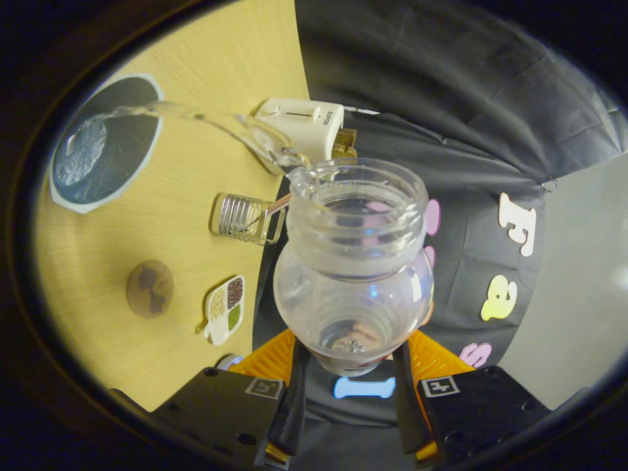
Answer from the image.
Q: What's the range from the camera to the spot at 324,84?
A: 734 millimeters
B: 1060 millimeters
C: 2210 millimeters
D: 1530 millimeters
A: A
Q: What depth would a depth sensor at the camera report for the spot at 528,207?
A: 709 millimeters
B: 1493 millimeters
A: A
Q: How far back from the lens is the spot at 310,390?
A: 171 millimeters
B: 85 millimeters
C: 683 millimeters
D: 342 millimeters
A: C
